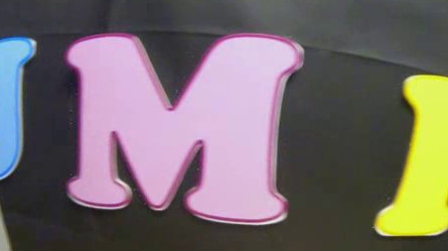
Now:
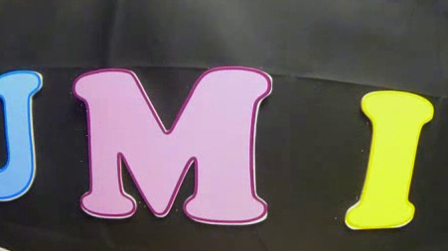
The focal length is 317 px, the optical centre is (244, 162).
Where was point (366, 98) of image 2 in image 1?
[409, 82]
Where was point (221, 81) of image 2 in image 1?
[239, 50]
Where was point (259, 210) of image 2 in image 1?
[276, 208]
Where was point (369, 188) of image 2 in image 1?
[405, 189]
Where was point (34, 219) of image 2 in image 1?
[16, 205]
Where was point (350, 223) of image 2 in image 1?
[380, 228]
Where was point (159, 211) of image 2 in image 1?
[156, 204]
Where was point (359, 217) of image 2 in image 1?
[391, 222]
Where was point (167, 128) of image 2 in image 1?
[171, 103]
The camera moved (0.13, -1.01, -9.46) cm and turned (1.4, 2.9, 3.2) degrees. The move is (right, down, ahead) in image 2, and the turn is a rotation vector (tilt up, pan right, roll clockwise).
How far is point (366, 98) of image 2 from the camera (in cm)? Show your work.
Match in image 1: (409, 82)
Lens distortion: too large to triangulate
Depth ≈ 53.0 cm
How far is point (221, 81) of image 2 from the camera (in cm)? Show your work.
Match in image 1: (239, 50)
Lens distortion: too large to triangulate
Depth ≈ 51.1 cm
